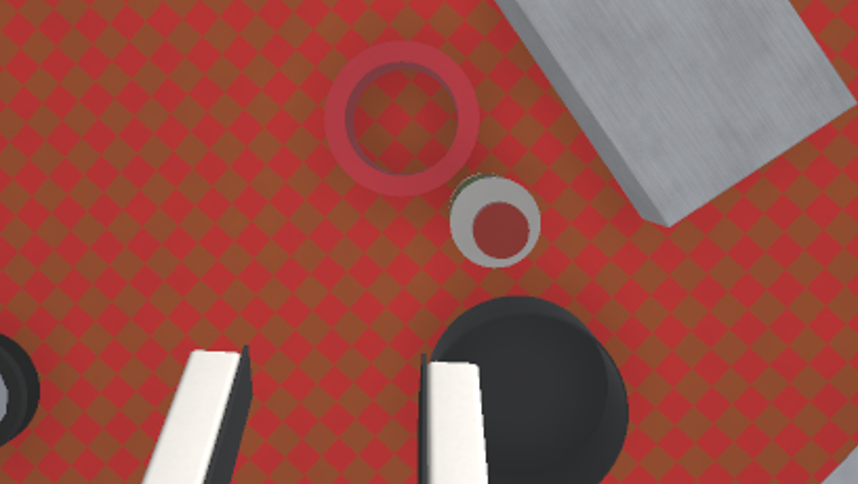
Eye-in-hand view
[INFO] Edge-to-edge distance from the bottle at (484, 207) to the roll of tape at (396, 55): 0.9 cm
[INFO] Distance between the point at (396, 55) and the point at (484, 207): 14.2 cm
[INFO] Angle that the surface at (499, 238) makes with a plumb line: 90°
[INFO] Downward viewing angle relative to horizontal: 83°
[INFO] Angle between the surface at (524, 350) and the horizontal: 0°
